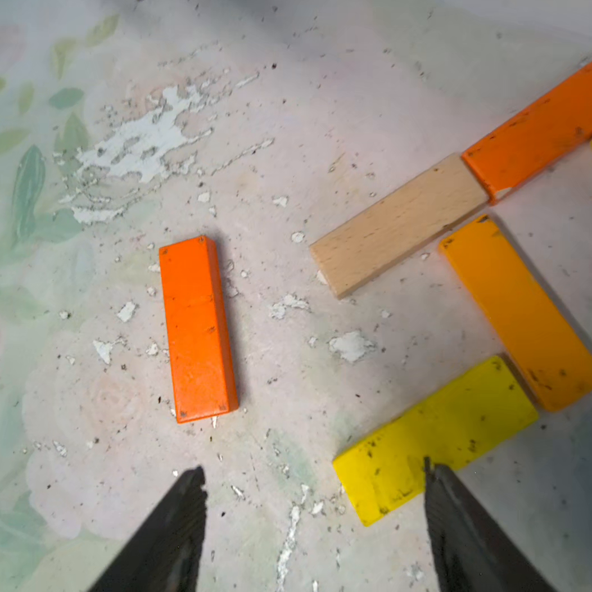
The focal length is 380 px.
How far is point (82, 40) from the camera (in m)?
0.28
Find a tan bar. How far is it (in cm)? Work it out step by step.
Position in the image: (397, 224)
Endpoints: (321, 274), (474, 176)
Size in pixels = √((474 - 321)² + (274 - 176)²) = 182 px
Physical size ≈ 9.0 cm
Depth = focal length · physical size / size in pixels = 380 · 9.0 / 182 = 18.8 cm
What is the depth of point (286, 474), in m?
0.19
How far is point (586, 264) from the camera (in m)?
0.19
